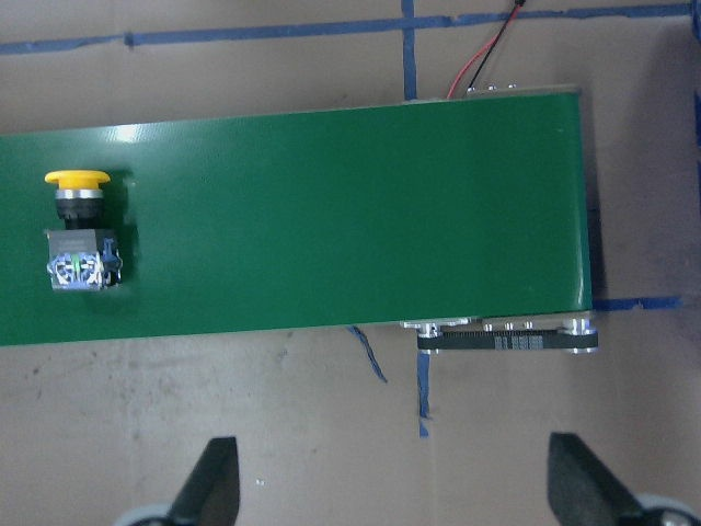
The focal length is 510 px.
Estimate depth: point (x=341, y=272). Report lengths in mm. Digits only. 356
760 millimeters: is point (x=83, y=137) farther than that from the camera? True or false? False
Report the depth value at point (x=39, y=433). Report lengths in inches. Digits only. 17.1
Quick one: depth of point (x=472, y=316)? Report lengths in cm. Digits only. 35.0
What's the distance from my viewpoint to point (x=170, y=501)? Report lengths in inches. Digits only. 17.0
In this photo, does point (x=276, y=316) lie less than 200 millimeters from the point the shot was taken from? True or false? False
